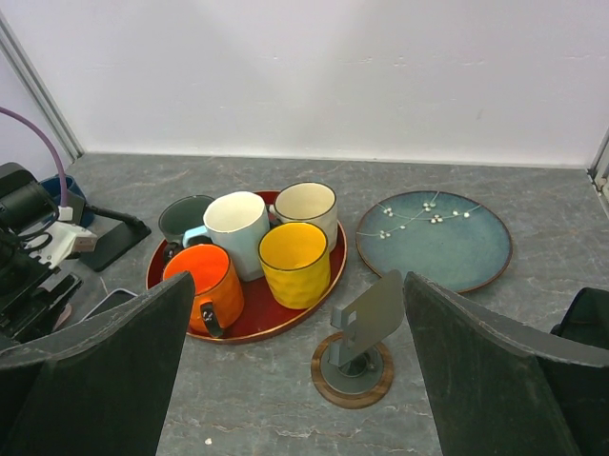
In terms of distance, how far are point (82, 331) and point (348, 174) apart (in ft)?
2.166

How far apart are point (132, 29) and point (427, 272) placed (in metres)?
0.716

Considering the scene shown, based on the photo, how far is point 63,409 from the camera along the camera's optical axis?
0.069 m

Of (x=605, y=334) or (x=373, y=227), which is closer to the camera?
(x=605, y=334)

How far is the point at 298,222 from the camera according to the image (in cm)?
49.2

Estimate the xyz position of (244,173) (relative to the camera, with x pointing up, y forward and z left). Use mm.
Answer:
(113, 773, 125)

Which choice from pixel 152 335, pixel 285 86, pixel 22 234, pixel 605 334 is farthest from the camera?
pixel 285 86

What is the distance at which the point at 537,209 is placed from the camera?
58.2 cm

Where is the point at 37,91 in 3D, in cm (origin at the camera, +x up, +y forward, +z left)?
(32.4, 87.4, 63.5)

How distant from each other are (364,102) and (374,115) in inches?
1.26

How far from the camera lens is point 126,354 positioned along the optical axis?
0.305ft

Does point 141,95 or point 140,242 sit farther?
point 141,95

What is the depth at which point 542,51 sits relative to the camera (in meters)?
0.579

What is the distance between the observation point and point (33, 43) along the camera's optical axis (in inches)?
31.93

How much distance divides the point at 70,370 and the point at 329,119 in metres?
0.726

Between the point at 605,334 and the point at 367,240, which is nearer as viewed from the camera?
the point at 605,334

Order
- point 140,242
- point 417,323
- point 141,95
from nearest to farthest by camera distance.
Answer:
point 417,323 < point 140,242 < point 141,95

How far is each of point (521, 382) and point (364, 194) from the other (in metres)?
0.607

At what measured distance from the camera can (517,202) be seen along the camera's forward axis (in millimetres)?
601

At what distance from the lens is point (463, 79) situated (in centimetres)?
63.4

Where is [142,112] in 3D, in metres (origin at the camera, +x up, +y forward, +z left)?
(0.267, 0.857, 0.376)

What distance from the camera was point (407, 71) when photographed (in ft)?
2.131

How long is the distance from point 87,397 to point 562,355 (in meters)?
0.094
